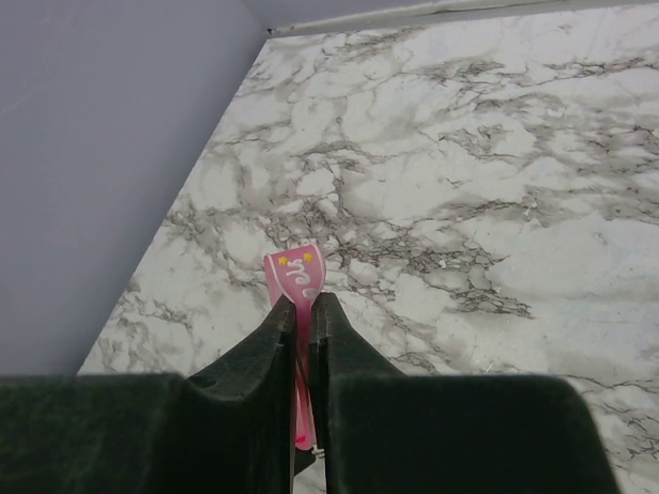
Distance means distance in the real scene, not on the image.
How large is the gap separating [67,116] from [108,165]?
0.084m

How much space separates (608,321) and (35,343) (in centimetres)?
70.8

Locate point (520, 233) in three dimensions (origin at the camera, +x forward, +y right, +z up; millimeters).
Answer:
(370, 168, 12)

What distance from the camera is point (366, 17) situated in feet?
2.027

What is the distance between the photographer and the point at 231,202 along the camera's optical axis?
0.595m

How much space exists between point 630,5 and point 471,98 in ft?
0.538

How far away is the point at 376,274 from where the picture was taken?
42.8 cm

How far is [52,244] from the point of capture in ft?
1.952

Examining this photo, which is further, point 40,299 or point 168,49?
point 168,49

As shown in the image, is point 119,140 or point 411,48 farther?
point 119,140

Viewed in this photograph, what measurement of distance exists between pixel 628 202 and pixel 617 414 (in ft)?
0.538

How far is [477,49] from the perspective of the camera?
1.577ft

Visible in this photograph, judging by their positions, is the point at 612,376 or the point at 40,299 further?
the point at 40,299

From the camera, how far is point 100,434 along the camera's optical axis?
31mm

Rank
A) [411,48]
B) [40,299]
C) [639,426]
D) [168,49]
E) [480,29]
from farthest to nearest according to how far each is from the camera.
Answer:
1. [168,49]
2. [40,299]
3. [411,48]
4. [480,29]
5. [639,426]

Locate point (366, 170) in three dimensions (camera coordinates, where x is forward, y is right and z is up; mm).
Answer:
(492, 43, 89)

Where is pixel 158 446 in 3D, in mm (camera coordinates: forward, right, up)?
(31, -13, -15)

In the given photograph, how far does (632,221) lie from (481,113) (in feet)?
0.600

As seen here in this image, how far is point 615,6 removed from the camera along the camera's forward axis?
41.5cm

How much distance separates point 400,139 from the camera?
484 mm

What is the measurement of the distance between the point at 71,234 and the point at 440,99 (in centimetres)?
54.2

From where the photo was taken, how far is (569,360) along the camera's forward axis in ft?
1.026

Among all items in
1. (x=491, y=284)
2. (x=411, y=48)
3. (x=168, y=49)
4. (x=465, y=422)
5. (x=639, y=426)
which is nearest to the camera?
(x=465, y=422)
